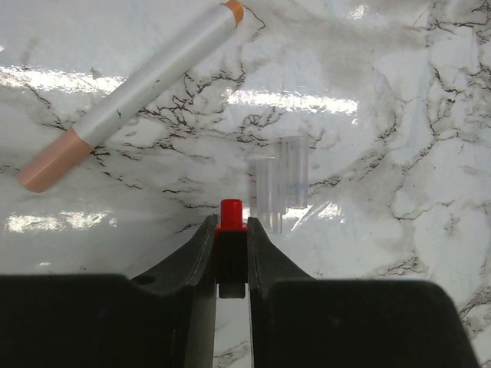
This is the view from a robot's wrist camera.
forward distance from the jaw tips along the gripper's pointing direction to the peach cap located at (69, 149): 1 centimeter
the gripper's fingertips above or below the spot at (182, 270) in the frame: Above
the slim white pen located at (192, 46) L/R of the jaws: Left
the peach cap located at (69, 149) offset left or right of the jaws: Left by 7 centimeters
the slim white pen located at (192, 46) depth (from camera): 14 centimeters
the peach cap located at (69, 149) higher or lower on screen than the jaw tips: Higher
